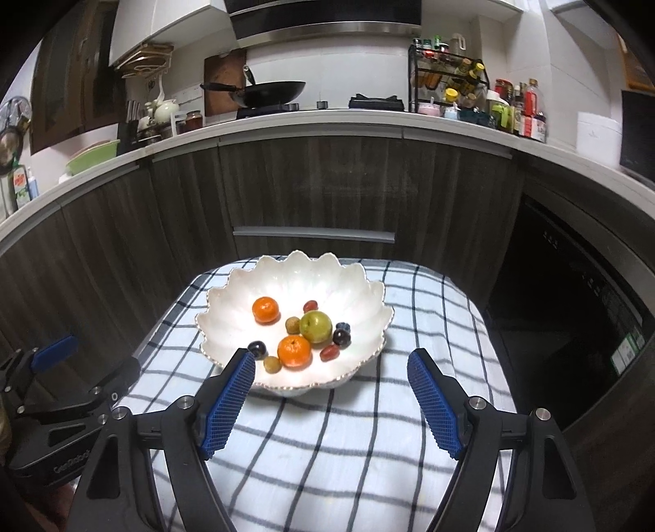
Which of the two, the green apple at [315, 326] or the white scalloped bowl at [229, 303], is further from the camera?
the white scalloped bowl

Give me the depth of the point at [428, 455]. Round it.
~22 cm

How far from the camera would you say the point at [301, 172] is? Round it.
~72 cm

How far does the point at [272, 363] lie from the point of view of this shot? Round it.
~32 cm

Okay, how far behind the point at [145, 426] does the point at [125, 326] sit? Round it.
~69 cm

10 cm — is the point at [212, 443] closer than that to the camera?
yes

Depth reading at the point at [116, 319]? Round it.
~70 cm

